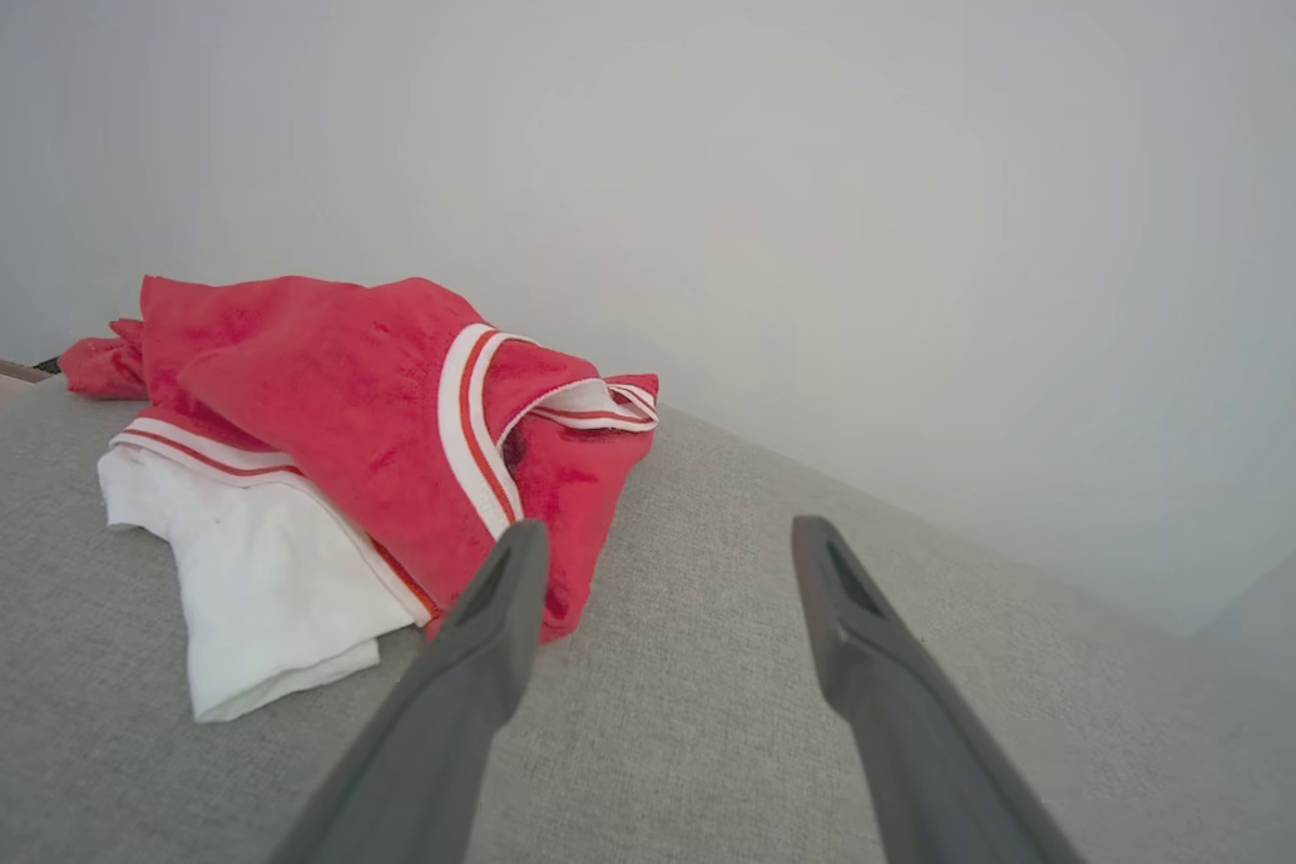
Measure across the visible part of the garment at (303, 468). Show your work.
Real span ~ 24.0 cm
Endpoints: (109, 516), (657, 383)
Span in pixels = sqrt((657 - 109)**2 + (516 - 383)**2) = 564 px
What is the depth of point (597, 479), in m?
0.25
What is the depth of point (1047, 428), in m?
0.58
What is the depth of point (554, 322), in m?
0.57
